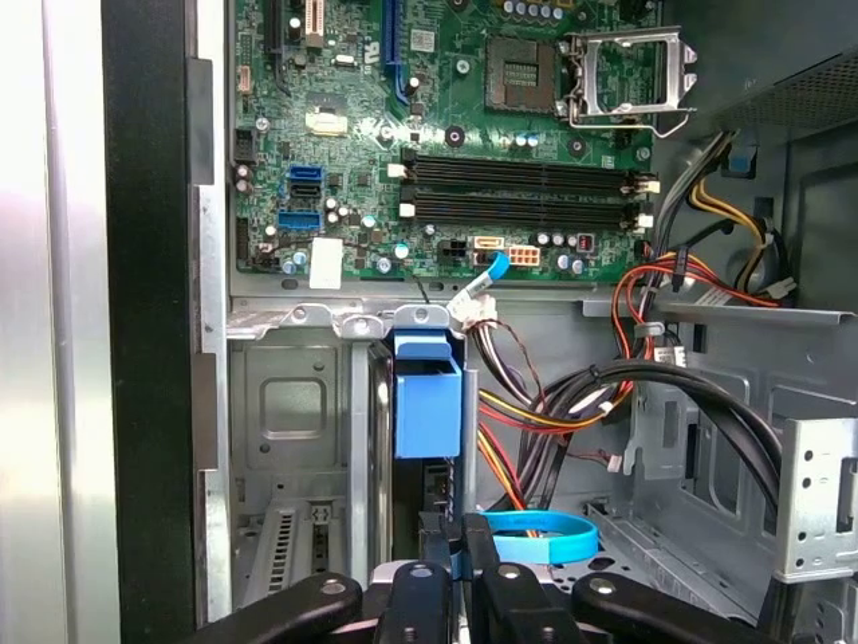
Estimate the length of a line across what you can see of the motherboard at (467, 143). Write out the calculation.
Real size ≈ 24.7 cm
Endpoints: (232, 143), (650, 143)
Size in pixels = 650 - 232 = 418 px
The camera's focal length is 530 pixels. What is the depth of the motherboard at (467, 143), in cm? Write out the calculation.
Distance from the camera = focal length * real size / size in pixels = 530 * 24.7 / 418 = 31.3 cm
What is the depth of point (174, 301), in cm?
13.5
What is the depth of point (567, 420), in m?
0.27
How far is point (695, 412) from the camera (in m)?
0.35
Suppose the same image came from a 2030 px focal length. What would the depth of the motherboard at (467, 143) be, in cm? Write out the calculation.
Distance from the camera = focal length * real size / size in pixels = 2030 * 24.7 / 418 = 120.0 cm
